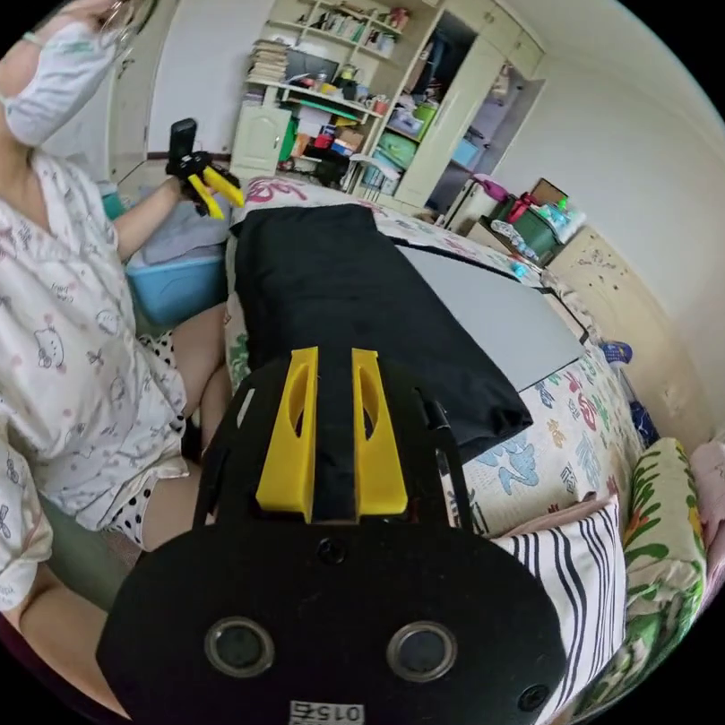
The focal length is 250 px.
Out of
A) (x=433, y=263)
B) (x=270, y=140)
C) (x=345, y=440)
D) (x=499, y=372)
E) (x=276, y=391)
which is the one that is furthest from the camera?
(x=270, y=140)

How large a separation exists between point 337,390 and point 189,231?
658 mm

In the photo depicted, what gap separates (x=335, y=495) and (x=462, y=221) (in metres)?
2.332

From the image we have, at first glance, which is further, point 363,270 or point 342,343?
point 363,270

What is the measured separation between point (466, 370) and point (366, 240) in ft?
1.115

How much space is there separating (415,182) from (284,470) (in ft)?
8.890

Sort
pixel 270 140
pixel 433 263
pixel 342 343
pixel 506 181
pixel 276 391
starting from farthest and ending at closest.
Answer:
pixel 506 181
pixel 270 140
pixel 433 263
pixel 342 343
pixel 276 391

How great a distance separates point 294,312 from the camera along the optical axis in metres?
0.318

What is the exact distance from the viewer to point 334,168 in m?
1.798

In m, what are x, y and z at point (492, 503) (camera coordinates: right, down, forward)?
(0.173, 0.181, 0.279)

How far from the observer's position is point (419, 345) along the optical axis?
37.2cm

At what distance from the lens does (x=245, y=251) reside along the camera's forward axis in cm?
38.4

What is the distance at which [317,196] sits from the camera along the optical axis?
61.0 cm

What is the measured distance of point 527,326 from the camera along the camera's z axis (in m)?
0.662

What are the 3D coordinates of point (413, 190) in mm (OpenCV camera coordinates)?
(535, -1670, 2126)

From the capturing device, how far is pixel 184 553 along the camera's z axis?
38 millimetres

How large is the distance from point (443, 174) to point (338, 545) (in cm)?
303.9

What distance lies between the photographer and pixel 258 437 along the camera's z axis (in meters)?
0.073

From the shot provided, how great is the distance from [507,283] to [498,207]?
1482 mm

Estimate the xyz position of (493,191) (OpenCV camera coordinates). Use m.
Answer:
(1.121, -1.394, 1.669)

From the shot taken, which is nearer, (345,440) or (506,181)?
(345,440)

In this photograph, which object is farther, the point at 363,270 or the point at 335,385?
the point at 363,270

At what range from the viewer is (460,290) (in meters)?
0.564
